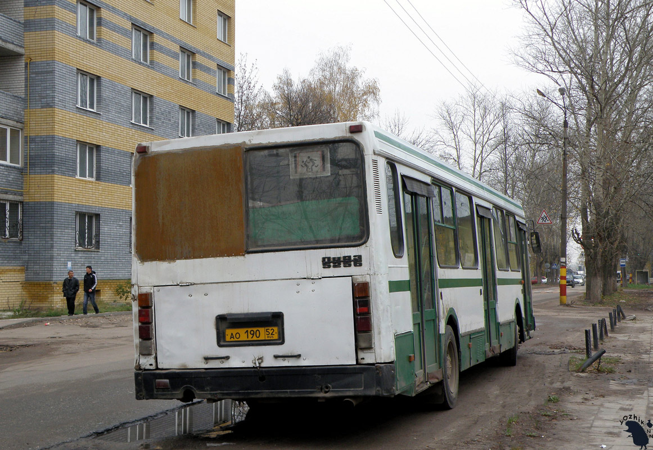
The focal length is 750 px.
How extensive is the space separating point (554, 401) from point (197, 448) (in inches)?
172

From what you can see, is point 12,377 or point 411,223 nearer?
point 411,223

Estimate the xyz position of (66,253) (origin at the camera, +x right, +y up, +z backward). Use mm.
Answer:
(-9475, -1036, -27391)

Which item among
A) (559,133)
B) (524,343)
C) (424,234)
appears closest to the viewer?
(424,234)

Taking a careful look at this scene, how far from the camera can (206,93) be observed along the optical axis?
119 ft

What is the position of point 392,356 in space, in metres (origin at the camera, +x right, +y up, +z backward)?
(0.54, -1.08, -6.20)

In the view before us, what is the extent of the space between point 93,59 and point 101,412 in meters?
23.2

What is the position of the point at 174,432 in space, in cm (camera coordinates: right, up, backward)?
(-147, -201, -726)

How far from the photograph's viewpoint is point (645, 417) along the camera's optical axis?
7750mm

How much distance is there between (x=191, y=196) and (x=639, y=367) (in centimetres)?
848

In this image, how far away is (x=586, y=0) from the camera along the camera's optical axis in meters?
32.2

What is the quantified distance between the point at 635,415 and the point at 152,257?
5.21m

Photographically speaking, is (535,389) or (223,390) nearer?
(223,390)

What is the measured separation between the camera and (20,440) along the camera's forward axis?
22.2ft

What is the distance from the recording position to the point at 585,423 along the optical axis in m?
7.49

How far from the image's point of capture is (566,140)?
32.7 metres

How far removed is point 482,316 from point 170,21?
27.2m

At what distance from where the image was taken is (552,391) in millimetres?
9633

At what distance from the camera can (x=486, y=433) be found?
6.95 metres

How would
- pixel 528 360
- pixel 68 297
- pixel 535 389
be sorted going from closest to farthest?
1. pixel 535 389
2. pixel 528 360
3. pixel 68 297

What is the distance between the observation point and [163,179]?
680cm

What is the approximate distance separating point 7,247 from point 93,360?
15.0 meters

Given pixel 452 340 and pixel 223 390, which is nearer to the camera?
pixel 223 390
